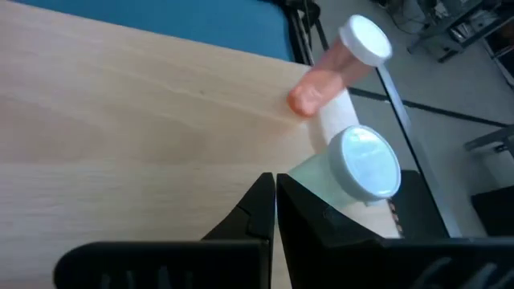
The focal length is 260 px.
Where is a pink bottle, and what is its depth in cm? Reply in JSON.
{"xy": [359, 51], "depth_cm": 12.5}
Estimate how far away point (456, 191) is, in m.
1.996
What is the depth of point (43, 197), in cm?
9.5
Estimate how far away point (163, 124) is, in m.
0.127
